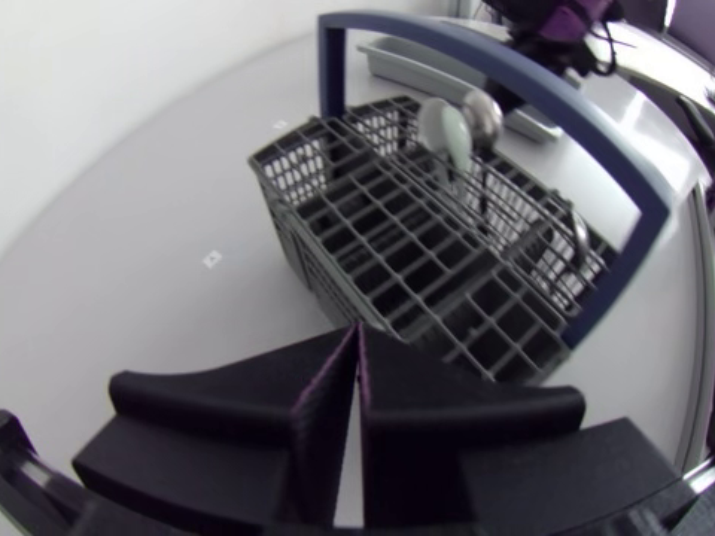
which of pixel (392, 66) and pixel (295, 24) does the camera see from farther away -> pixel (295, 24)
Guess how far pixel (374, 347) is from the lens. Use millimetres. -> 83 millimetres
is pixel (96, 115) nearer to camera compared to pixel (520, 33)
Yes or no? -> no
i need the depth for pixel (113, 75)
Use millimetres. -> 392 millimetres
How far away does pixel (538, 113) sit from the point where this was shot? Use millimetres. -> 429 millimetres
